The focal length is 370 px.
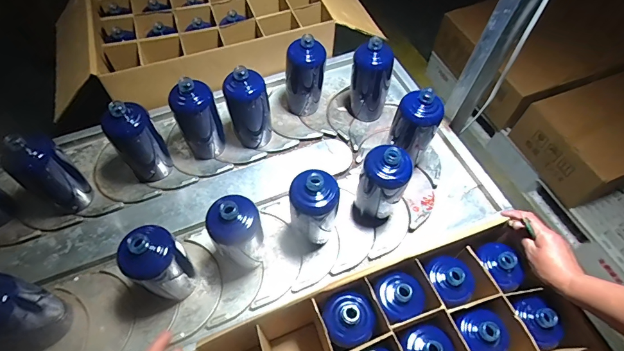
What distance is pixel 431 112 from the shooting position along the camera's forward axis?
0.656 meters

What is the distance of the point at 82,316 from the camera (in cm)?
62.9

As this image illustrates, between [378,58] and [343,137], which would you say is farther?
[343,137]

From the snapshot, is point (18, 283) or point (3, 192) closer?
point (18, 283)

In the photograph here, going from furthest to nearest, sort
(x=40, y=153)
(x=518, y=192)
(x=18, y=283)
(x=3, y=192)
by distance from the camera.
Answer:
(x=518, y=192), (x=3, y=192), (x=40, y=153), (x=18, y=283)

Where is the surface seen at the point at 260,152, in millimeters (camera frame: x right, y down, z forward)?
(-110, -51, 803)

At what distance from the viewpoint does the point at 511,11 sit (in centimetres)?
59.5

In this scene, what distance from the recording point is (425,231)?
0.713 metres

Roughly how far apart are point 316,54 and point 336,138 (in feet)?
0.603

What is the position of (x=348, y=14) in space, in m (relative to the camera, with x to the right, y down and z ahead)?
(0.092, -0.407, 0.941)

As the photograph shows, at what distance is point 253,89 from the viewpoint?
0.710 m

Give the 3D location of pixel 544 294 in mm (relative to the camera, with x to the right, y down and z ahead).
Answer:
(347, 177, 554)

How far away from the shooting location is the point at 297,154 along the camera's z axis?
2.639 feet

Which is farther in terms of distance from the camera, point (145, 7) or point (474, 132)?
point (474, 132)

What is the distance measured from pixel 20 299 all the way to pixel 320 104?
2.155 feet

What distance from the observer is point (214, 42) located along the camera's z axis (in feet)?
2.785

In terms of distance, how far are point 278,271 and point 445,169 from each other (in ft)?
1.340

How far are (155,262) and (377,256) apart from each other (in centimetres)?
38.1

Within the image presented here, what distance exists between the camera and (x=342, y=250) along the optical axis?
0.683 meters

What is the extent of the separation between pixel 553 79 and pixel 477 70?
836 mm

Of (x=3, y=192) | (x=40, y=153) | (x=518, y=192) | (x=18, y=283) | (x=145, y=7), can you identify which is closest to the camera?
(x=18, y=283)

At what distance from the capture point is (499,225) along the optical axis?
61.2 centimetres

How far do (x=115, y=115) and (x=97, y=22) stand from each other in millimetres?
397
